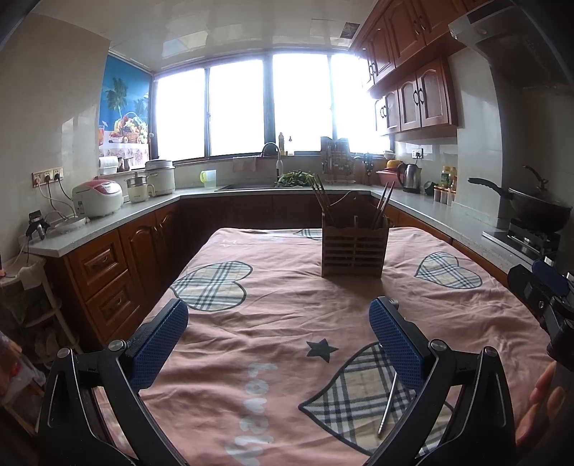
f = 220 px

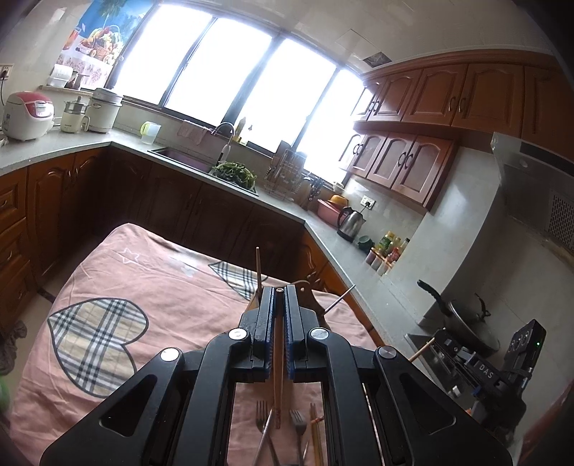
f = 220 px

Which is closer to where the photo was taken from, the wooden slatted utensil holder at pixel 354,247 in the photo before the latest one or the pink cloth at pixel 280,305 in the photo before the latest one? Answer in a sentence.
The pink cloth is the nearer one.
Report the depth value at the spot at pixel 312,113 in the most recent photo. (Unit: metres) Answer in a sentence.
The depth is 1.87 m.
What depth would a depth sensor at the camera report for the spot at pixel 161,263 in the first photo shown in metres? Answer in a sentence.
The spot at pixel 161,263 in the first photo shown sits about 1.32 m away.
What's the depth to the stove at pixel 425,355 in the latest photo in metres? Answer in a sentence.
It's about 0.54 m away.
